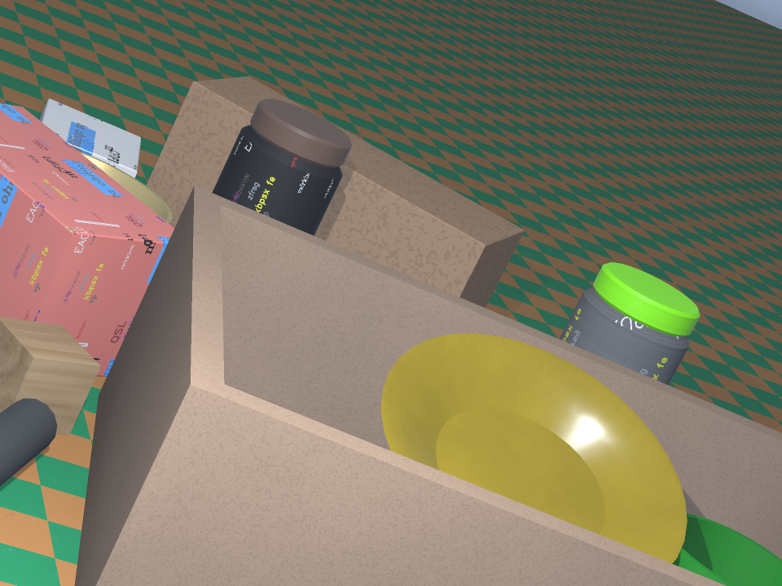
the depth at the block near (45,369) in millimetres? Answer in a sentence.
It's about 988 mm away.
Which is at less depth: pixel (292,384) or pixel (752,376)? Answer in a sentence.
Pretty sure it's pixel (292,384).
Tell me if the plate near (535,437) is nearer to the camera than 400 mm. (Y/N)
N.
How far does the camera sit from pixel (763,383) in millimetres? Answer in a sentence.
That's 1711 mm.
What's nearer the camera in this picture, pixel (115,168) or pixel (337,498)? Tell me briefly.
Pixel (337,498), it seems.
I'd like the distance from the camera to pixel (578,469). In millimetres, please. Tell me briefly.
Somewhere near 964 mm.
